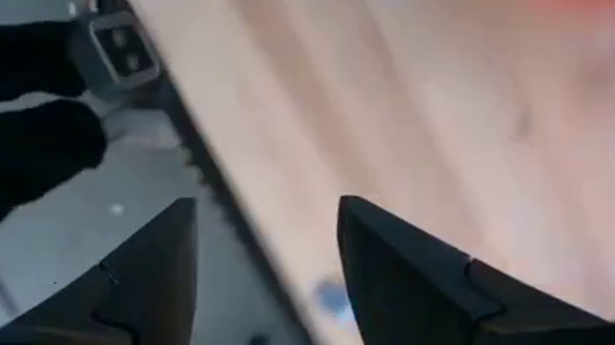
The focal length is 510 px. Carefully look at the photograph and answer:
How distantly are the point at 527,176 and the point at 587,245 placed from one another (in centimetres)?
5.0

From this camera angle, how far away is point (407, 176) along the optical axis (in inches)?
12.80

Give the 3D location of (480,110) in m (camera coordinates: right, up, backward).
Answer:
(0.095, 0.035, -0.299)

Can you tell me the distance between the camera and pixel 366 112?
318 mm

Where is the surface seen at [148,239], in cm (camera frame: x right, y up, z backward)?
(-2.6, -1.1, -8.1)

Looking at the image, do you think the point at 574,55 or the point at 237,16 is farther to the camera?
the point at 237,16

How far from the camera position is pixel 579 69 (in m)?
0.278

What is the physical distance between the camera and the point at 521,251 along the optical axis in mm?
321

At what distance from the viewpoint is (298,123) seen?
1.093ft

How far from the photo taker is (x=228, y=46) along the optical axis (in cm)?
32.7

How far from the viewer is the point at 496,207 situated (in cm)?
31.6

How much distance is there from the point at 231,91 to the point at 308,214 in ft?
0.321

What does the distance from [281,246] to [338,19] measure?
0.162 m

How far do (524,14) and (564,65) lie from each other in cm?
3.3

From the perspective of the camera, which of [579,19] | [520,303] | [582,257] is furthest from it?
[582,257]

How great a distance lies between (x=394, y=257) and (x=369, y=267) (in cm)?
1.1

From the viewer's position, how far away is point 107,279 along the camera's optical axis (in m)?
0.068

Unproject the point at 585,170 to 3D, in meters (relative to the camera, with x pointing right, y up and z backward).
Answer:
(0.146, 0.002, -0.295)

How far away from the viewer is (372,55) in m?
0.304

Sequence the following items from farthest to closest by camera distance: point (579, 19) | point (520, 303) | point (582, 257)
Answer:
point (582, 257) > point (579, 19) > point (520, 303)

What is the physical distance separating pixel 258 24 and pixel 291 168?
97 millimetres

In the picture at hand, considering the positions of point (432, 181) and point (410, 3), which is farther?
point (432, 181)

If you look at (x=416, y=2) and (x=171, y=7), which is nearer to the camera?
(x=416, y=2)
